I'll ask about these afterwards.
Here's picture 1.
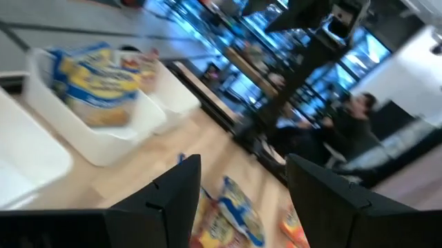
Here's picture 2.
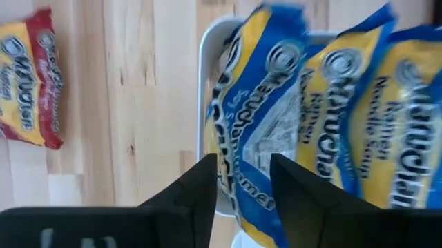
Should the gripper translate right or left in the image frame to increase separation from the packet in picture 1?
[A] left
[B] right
[B] right
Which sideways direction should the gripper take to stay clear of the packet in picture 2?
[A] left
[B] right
[B] right
